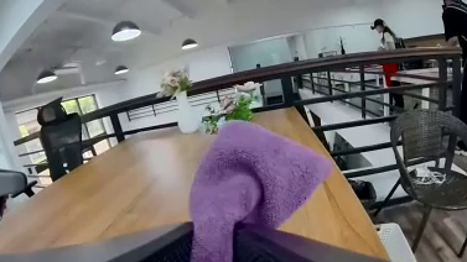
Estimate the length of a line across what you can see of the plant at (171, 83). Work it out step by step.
Actual size ≈ 13.3 cm
Edge pixels: (160, 86), (189, 79)
Apparent size = √((189 - 160)² + (86 - 79)²) = 30 px
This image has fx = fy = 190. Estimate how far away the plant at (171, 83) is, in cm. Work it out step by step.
Distance = focal length · actual size / apparent size = 190 · 13.3 / 30 = 84.2 cm
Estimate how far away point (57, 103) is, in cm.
111.1
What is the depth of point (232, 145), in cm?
11.1
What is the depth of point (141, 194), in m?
0.434
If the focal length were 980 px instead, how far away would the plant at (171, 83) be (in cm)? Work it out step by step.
Distance = focal length · actual size / apparent size = 980 · 13.3 / 30 = 434.5 cm
